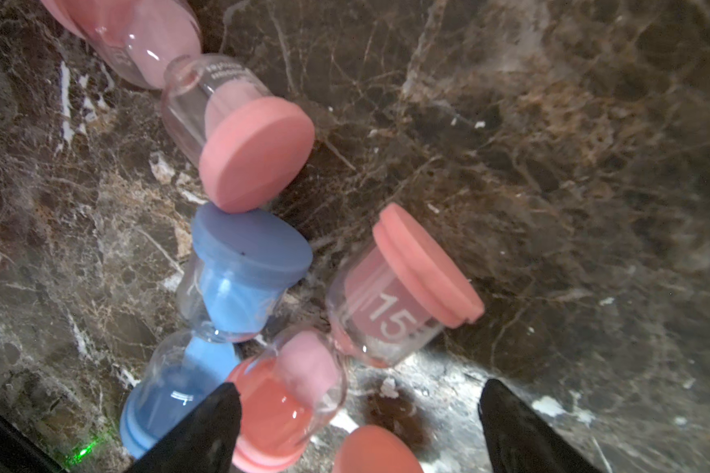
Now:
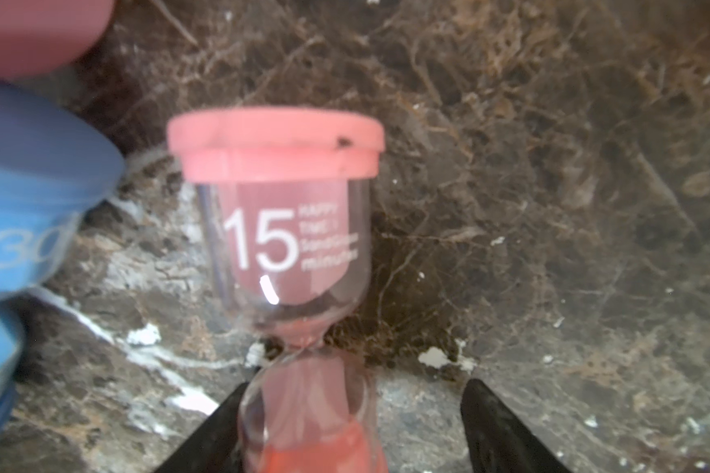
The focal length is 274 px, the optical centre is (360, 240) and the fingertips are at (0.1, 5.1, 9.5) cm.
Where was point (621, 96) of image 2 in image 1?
out of view
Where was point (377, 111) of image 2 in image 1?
[485, 201]
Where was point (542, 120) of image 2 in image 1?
[642, 196]
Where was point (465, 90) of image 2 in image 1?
[562, 179]
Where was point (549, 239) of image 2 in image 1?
[664, 300]
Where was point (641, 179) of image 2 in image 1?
out of view
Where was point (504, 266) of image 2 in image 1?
[616, 325]
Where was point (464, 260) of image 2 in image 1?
[573, 318]
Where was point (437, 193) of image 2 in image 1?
[542, 261]
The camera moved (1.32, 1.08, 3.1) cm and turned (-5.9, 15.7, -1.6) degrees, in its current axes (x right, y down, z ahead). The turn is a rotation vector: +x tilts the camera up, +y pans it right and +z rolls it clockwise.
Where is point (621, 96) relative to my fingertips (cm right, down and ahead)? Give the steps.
In image 1: out of view, so can't triangulate
Depth by eye ≈ 7.8 cm
Right of the camera ≈ 7.5 cm
Down from the camera ≈ -3.8 cm
Offset = (right, down, depth) − fingertips = (7.5, -3.8, 7.8) − (0.1, 5.1, 9.5) = (7.4, -8.9, -1.7) cm
If I closed now, would that point be between the fingertips? no
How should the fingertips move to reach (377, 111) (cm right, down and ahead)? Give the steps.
In image 1: (485, 201)
Lens distortion: small
With the camera's turn undone = (485, 201) rotated by (5.9, -15.7, 1.6) degrees = (405, 178)
Shift in y = 178 − 111 = 67 px
Pixels from centre = 178 − 240 = -62 px
Depth = (focal length × move down − pixels from centre × move ahead) / shift = (274 × 1.08 − (-62) × 3.1) / 67 = (295.92 − (-192.2)) / 67 = 488.12 / 67 = 7.3 cm
Right of the camera ≈ 0.5 cm
Down from the camera ≈ -3.2 cm
Offset = (right, down, depth) − fingertips = (0.5, -3.2, 7.3) − (0.1, 5.1, 9.5) = (0.4, -8.3, -2.2) cm
If I closed now, would that point be between the fingertips? no
